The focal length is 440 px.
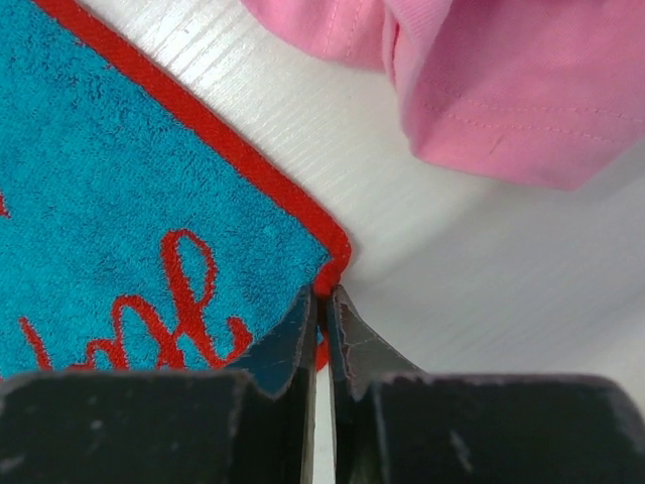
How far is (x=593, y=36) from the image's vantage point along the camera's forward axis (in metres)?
0.11

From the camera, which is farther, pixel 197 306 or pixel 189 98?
pixel 197 306

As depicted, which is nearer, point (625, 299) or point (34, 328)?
point (625, 299)

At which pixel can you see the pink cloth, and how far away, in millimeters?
(555, 81), 117 millimeters

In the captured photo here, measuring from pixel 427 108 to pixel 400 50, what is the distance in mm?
21

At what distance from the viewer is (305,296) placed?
0.13 meters

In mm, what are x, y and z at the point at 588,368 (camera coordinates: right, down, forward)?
(97, 46, 156)

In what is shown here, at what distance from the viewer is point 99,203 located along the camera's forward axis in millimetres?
152

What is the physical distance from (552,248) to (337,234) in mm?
72

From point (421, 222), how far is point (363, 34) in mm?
61

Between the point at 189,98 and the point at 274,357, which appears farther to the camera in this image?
the point at 189,98

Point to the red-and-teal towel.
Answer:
(102, 182)

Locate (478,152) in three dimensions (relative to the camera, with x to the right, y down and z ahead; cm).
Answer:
(4.6, -2.6, 12.6)

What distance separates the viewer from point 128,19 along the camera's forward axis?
0.13 m

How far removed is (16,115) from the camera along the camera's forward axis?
14.5 centimetres

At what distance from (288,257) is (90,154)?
0.07 m

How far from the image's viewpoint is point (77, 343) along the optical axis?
171 mm

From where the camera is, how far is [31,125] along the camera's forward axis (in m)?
0.15

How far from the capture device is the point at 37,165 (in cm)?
15.0
